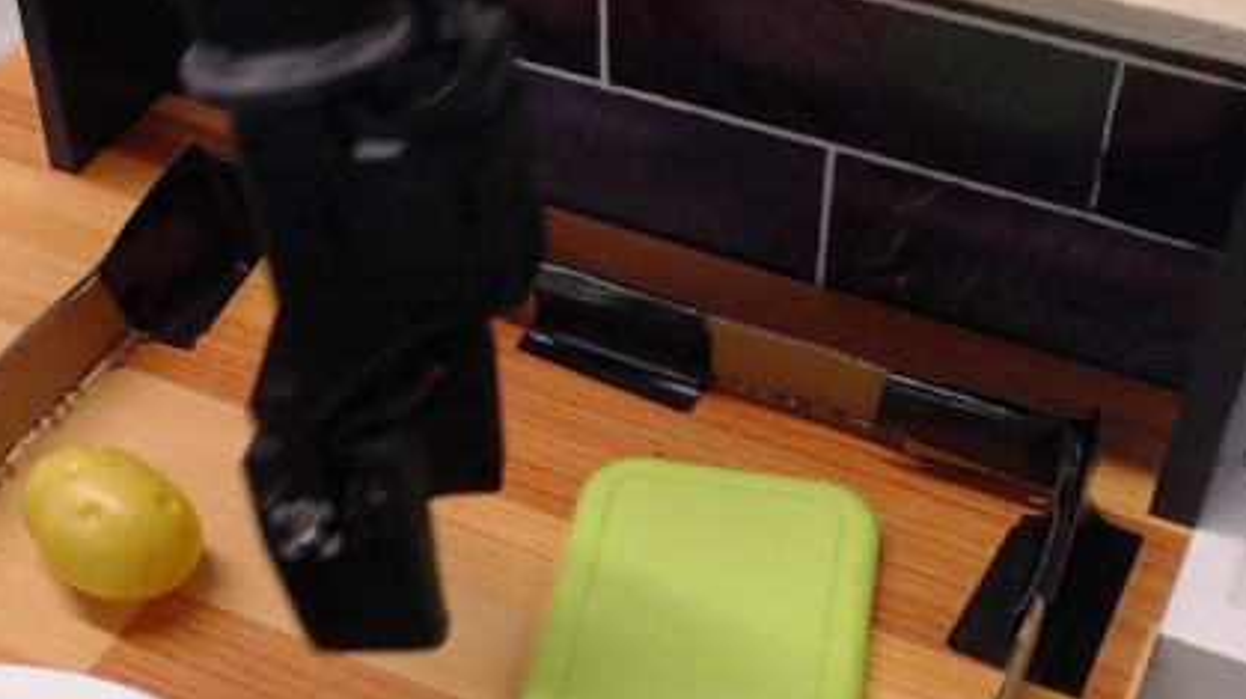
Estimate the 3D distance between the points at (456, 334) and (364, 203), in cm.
6.3
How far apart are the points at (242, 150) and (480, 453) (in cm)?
10.0
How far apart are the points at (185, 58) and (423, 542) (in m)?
0.09
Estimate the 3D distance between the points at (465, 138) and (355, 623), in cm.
9.5
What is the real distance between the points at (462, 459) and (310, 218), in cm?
8.7
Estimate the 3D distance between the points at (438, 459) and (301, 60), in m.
0.11
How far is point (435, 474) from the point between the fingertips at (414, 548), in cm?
2.7
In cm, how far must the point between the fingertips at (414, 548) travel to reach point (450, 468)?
2.7
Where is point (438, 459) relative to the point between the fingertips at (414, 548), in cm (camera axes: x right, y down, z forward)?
0.3, -1.8, 2.0
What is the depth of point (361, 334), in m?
0.31
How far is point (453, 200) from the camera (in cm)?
30.9
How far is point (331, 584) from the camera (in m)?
0.34
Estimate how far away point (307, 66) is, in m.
0.30
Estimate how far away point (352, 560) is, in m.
0.33
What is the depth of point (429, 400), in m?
0.38
